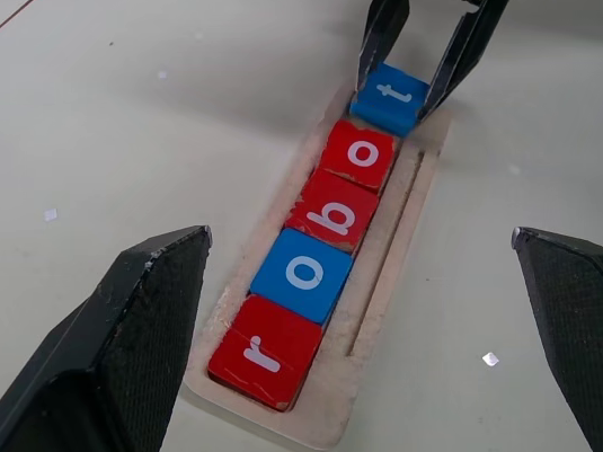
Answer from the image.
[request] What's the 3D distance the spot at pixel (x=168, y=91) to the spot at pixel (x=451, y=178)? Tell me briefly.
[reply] Best guess: 6.0 inches.
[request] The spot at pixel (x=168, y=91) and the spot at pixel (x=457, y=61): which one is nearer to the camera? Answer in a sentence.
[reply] It's the spot at pixel (x=457, y=61).
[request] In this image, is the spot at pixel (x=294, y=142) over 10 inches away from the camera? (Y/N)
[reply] N
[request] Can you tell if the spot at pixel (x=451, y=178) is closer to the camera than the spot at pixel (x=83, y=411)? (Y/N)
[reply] N
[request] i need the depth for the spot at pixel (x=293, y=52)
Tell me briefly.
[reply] Close to 9.9 inches.
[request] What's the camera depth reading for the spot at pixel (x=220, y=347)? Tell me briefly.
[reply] Looks like 6.4 inches.
